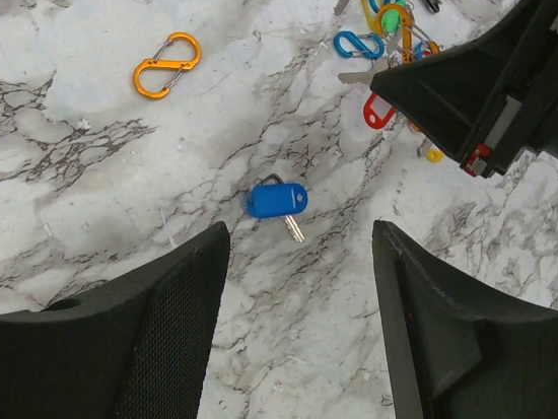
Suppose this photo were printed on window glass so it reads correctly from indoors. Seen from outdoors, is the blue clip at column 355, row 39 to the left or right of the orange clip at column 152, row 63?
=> left
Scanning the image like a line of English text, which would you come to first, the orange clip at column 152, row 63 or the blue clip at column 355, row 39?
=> the orange clip
